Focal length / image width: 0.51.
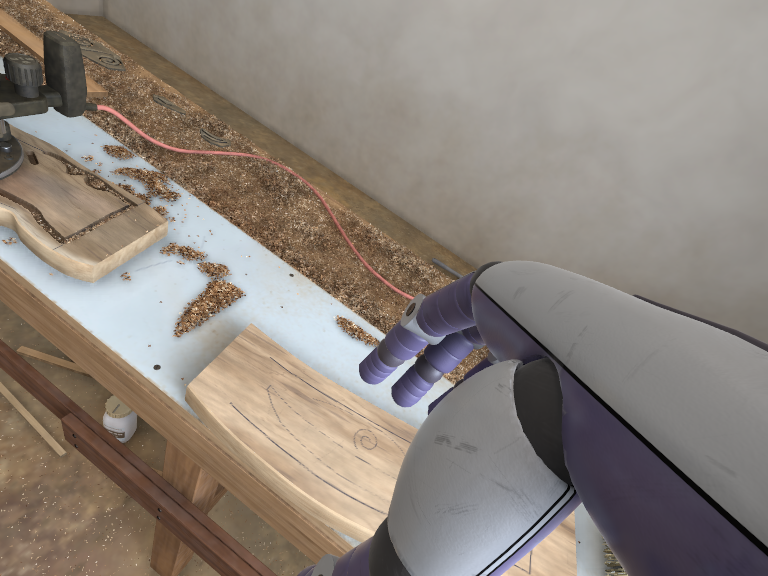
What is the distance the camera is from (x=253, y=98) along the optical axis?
8.696 ft

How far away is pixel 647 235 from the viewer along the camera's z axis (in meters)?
2.001

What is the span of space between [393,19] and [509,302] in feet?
7.877

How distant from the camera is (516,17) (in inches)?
72.36

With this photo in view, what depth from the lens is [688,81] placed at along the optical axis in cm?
167.9

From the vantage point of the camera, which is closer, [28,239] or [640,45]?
[28,239]

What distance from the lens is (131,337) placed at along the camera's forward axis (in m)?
0.473

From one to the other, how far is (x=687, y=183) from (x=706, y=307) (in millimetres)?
652

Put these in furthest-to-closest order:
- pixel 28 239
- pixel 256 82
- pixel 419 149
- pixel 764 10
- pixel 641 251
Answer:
pixel 256 82 → pixel 419 149 → pixel 641 251 → pixel 764 10 → pixel 28 239

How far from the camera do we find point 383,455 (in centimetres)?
46.5

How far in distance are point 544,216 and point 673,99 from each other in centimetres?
72.0

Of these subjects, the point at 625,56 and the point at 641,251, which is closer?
the point at 625,56

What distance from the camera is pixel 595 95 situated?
6.034ft

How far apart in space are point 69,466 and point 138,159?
0.811 meters

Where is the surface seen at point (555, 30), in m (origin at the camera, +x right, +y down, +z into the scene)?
(0.764, -1.147, 1.797)

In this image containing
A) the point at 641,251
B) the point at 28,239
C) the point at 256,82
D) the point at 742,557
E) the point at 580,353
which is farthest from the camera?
the point at 256,82

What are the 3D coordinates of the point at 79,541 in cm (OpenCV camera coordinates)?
(-69.0, 57.4, 91.3)

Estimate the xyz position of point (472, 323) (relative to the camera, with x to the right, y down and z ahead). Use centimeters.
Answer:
(3.3, 1.3, 15.1)

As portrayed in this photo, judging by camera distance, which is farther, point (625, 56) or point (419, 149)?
point (419, 149)

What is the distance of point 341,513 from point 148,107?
88.9 cm

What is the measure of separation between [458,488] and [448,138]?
2.327 meters

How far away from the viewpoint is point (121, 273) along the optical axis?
0.529 metres

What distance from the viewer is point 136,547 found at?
945mm
